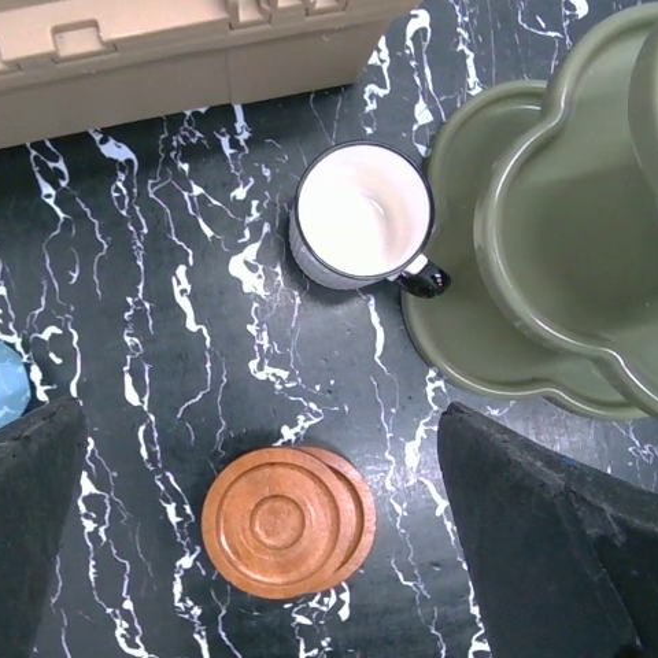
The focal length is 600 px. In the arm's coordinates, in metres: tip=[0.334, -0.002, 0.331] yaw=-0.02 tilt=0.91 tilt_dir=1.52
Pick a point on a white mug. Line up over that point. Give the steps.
White mug: pixel (362, 211)
Spot straight below the gripper: (247, 368)
Offset right in the image ≈ 0.070 m
Offset up in the image ≈ 0.101 m
Image right, in the arm's axes = (cos(yaw), sin(yaw)) = (cos(-0.02), sin(-0.02)) = (1.000, -0.020)
Image up, in the arm's axes = (-sin(yaw), cos(yaw)) = (0.020, 1.000)
Move = offset right × image right + offset up × image up = 0.070 × (1.000, -0.020) + 0.101 × (0.020, 1.000) = (0.072, 0.100) m
Goal = tip + move = (0.334, -0.002) + (0.072, 0.100) = (0.406, 0.098) m
Distance to move = √(0.072² + 0.100²) = 0.123 m
Lined up already (within 0.02 m)? 0.123 ≥ 0.02, so no
